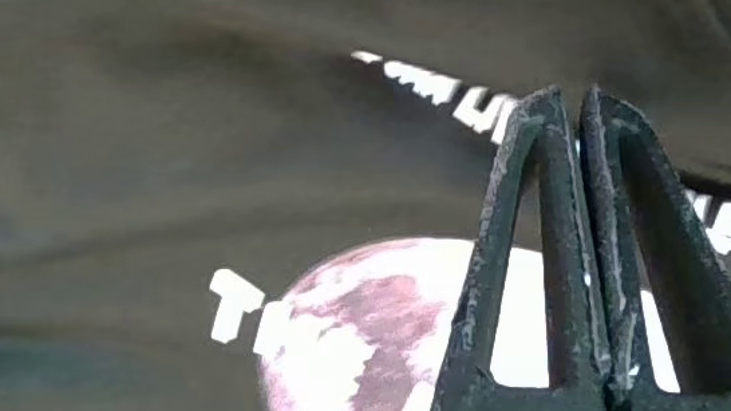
the surface at (438, 251) z-depth ... 17.3 cm
more remote of the surface at (648, 30) and the surface at (118, 303) ... The surface at (118, 303)
the surface at (189, 180) depth estimate ... 17.5 cm
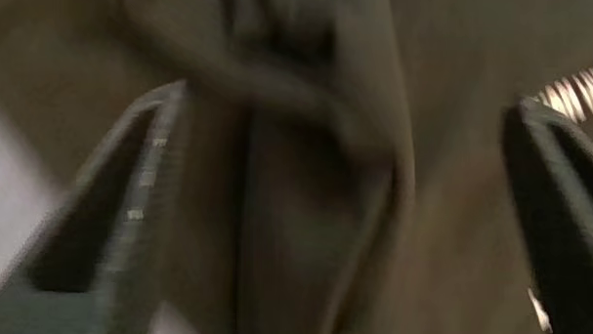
the surface at (48, 77) z-depth ... 16.8 cm
more remote of the surface at (387, 298) and the surface at (87, 33) ... The surface at (87, 33)
the surface at (202, 105) depth estimate ... 13.2 cm
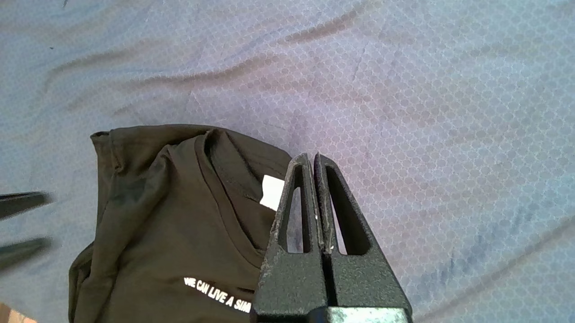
the surface at (528, 234) z-depth ... 22.1 cm
more remote of the surface at (67, 251) and the surface at (168, 237) ... The surface at (67, 251)
the surface at (341, 98) depth estimate ... 27.3 cm
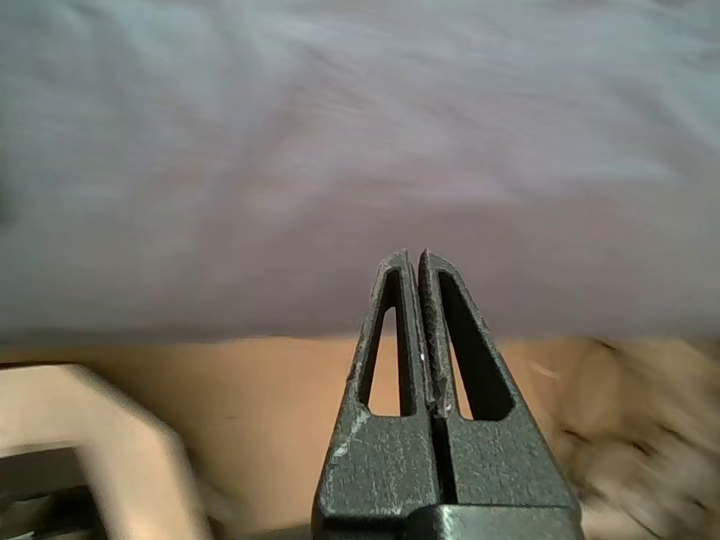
the surface at (622, 124) z-depth ... 33.5 cm
the surface at (681, 184) depth estimate ... 33.7 cm
